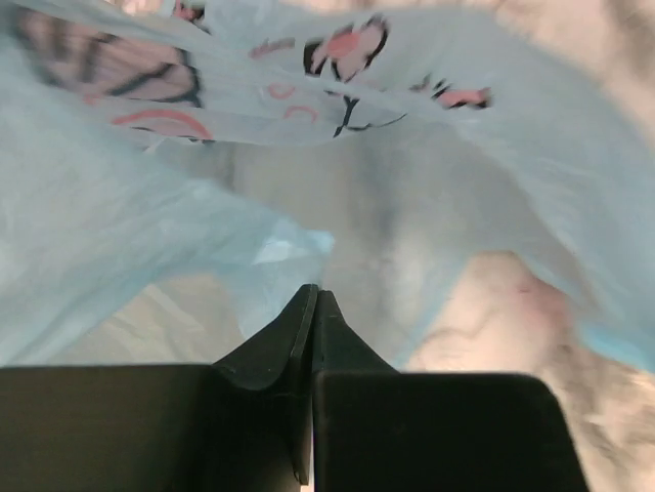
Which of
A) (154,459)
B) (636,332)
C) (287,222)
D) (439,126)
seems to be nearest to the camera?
(154,459)

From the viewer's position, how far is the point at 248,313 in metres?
0.313

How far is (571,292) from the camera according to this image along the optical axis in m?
0.238

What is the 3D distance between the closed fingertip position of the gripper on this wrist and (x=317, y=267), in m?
0.148

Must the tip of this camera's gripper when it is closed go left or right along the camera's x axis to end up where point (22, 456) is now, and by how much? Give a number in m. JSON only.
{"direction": "left", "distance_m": 0.016}

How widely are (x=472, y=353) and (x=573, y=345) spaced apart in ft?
0.190

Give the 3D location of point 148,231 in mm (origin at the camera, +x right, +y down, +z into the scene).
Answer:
(-136, -15, 300)

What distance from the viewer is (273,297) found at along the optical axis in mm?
295

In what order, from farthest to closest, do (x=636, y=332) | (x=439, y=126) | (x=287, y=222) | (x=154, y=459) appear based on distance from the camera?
(x=287, y=222) → (x=439, y=126) → (x=636, y=332) → (x=154, y=459)

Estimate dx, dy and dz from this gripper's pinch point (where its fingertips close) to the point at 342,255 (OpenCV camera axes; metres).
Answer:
(0.015, -0.015, 0.146)

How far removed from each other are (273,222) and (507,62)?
191mm

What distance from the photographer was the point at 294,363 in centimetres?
8.0

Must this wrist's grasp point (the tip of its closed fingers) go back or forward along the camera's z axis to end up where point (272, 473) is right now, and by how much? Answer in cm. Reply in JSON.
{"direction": "back", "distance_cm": 8.4}

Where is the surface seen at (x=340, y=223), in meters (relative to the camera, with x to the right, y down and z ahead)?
(0.007, -0.020, 0.298)

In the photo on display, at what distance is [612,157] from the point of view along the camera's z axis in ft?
0.769

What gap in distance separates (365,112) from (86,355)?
304mm

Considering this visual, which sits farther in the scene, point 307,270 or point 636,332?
point 307,270

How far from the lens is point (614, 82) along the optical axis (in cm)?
23.8

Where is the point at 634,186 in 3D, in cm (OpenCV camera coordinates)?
(17.6, -3.7, 22.9)

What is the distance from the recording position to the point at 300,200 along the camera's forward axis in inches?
12.32

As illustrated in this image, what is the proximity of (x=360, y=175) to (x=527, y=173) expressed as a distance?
11.1 centimetres

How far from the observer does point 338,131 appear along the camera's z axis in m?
0.299

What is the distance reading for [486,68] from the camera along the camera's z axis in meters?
0.261

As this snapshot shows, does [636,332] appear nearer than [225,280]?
Yes

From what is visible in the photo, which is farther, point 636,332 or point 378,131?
point 378,131

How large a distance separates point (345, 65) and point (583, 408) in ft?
0.869

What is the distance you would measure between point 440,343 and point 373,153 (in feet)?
0.466
